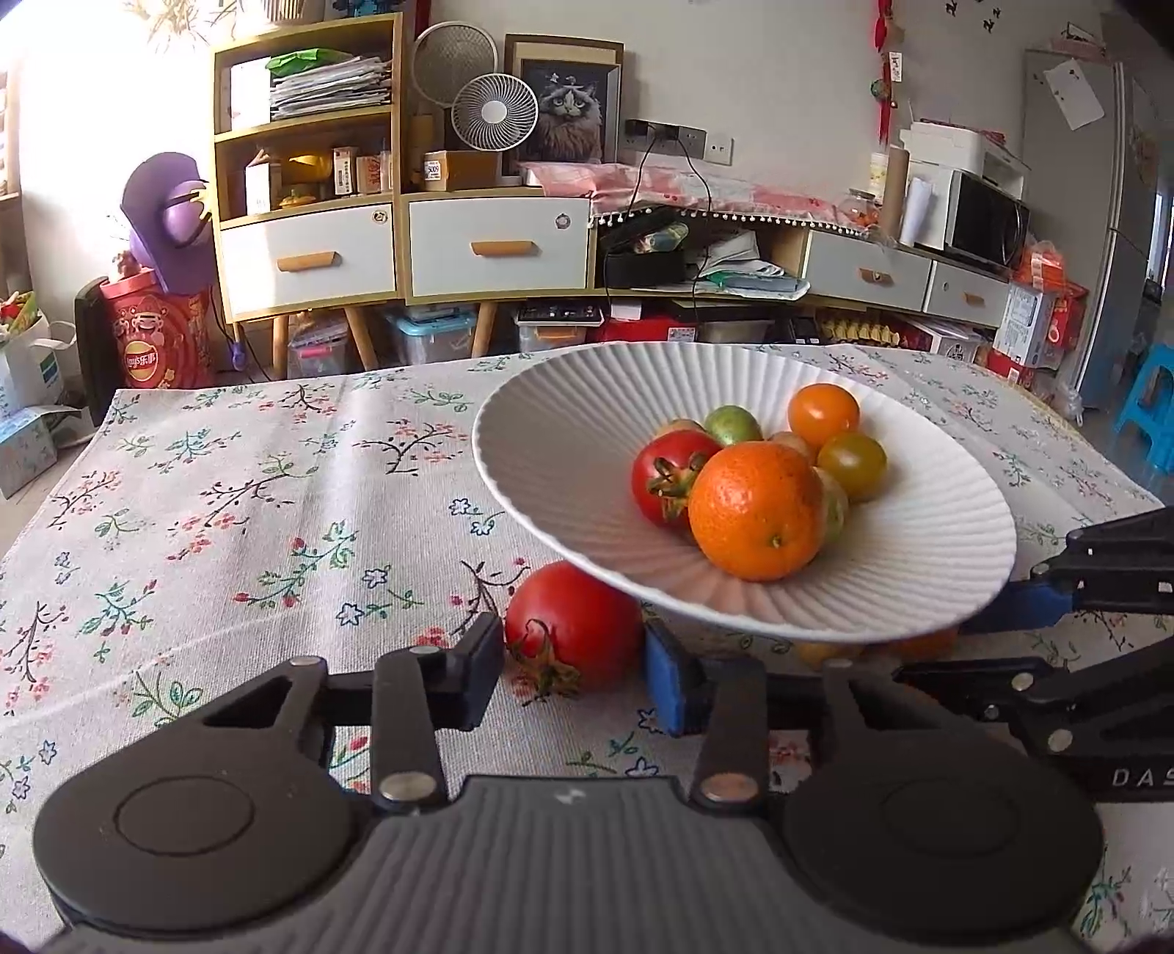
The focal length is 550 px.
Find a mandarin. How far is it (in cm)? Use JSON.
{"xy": [756, 501], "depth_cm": 14.1}
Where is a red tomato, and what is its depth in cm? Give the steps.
Pixel: (572, 630)
Endpoints: (509, 604), (629, 669)
Size in pixels = sqrt((629 - 509)**2 + (669 - 604)**2) = 136 px
Actual size ~ 3.5 cm
Depth = focal length * actual size / size in pixels = 550 * 3.5 / 136 = 14.2 cm
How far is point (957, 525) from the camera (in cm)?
16.9
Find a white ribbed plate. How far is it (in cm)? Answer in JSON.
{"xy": [919, 558], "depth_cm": 16.2}
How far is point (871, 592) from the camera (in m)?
0.148
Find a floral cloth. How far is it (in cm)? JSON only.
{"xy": [221, 534], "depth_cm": 19.3}
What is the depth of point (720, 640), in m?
0.170
